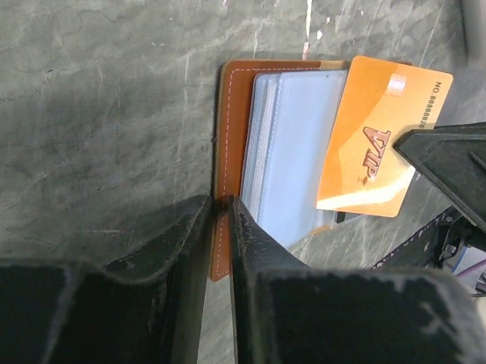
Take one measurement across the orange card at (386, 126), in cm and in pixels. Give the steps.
Actual size ≈ 8.5 cm
Endpoints: (362, 213), (404, 64)
Size in the image = √((404 − 362)² + (213 − 64)²) = 155 px
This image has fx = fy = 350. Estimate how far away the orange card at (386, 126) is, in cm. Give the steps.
Distance = focal length × actual size ÷ size in the image = 350 × 8.5 ÷ 155 = 19.2 cm
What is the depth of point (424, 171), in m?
0.186
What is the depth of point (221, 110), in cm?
13.6
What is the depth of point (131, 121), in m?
0.119
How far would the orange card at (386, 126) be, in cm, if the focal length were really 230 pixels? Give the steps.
Distance = focal length × actual size ÷ size in the image = 230 × 8.5 ÷ 155 = 12.6 cm
